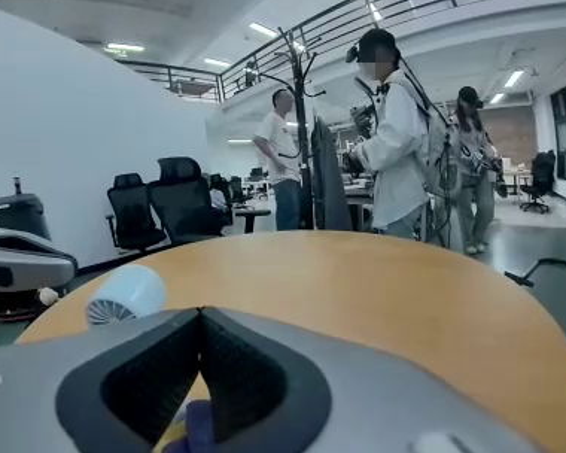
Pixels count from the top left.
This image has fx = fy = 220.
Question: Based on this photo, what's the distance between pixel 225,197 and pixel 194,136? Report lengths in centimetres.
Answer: 98.5 centimetres

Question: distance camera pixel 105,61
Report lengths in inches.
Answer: 61.9 inches

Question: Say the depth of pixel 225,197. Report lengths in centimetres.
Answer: 281.4 centimetres

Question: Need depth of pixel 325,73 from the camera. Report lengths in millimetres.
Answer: 3066 millimetres

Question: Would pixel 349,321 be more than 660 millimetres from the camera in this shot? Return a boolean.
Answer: False

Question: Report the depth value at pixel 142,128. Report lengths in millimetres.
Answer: 2112 millimetres

